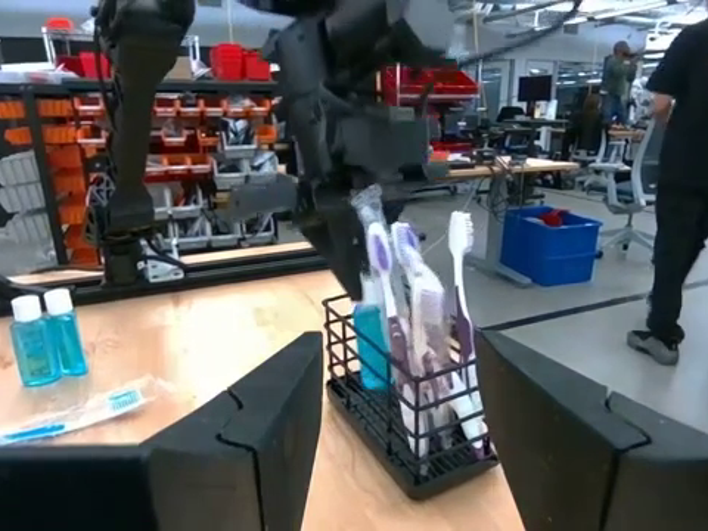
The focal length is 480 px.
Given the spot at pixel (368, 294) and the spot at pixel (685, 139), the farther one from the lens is the spot at pixel (685, 139).
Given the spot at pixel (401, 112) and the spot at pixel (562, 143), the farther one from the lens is the spot at pixel (562, 143).
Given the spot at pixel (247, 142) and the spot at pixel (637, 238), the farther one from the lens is the spot at pixel (637, 238).
